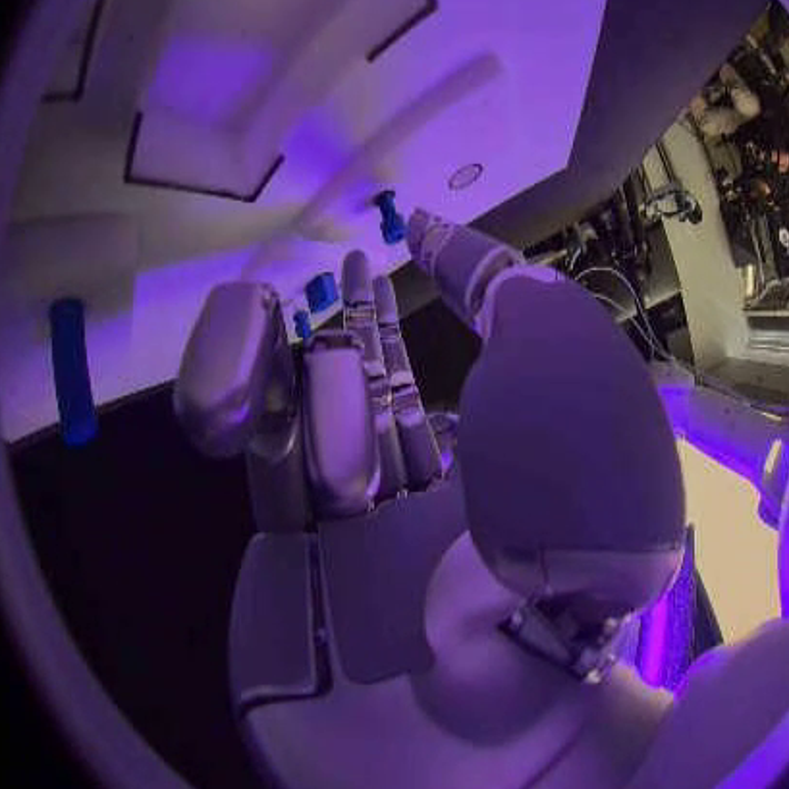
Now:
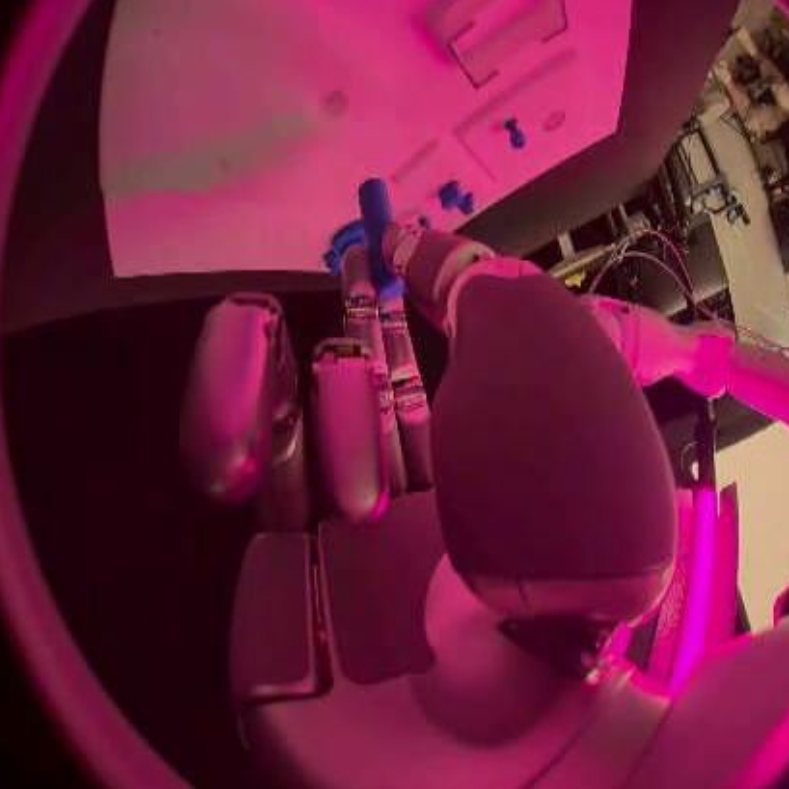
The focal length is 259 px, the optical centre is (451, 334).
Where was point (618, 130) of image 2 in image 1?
[568, 166]
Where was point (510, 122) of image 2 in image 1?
[384, 195]
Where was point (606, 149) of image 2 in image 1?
[554, 185]
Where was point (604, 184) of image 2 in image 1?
[551, 215]
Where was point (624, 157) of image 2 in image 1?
[576, 188]
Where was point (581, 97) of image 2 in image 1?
[513, 134]
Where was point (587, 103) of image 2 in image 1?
[523, 140]
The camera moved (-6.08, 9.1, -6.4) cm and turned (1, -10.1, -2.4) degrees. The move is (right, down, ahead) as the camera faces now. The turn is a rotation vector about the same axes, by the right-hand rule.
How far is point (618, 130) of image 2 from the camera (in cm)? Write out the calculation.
In image 1: (568, 166)
Lens distortion: too large to triangulate
Depth by eye ≈ 25.5 cm
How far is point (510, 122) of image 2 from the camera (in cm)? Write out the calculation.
In image 1: (384, 195)
Lens distortion: too large to triangulate
Depth by eye ≈ 19.2 cm
